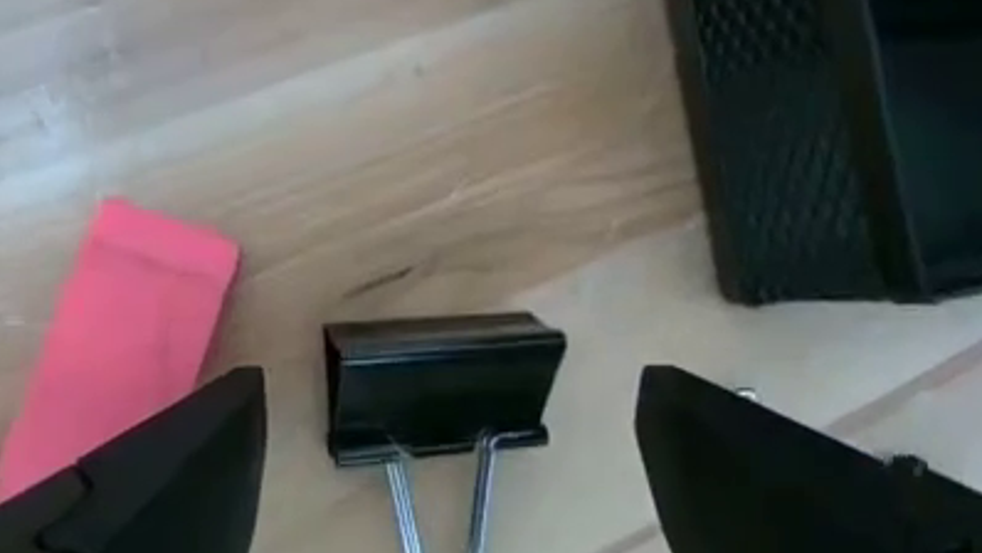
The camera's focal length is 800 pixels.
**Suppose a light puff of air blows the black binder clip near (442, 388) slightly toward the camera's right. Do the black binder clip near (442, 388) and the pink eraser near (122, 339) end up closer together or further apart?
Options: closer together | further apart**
further apart

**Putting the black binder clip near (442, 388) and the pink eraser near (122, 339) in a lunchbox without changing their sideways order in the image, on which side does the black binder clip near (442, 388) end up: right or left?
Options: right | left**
right

